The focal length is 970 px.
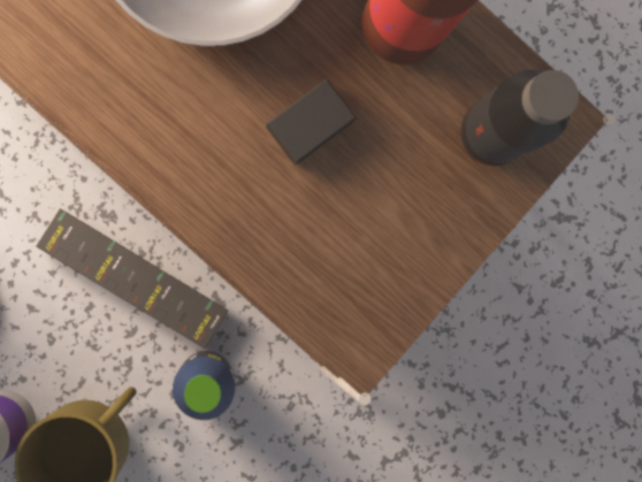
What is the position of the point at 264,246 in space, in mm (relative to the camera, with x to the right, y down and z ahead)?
(-40, 4, 682)

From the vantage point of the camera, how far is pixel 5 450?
808 mm

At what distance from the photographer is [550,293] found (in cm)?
99.0

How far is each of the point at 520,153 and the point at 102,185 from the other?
0.466 metres

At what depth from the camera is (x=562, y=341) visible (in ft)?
3.242

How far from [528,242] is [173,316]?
14.41 inches

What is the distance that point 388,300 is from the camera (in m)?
0.688

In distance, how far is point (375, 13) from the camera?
643 millimetres

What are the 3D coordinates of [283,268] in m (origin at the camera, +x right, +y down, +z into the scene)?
(-0.026, 0.019, 0.682)

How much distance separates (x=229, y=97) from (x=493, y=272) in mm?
406

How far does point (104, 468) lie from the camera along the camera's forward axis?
93.3cm

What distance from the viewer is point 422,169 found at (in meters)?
0.696

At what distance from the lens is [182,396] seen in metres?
0.823

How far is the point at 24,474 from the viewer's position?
840mm

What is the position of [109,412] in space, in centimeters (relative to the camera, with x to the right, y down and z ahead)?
(-18.5, 15.1, 84.6)
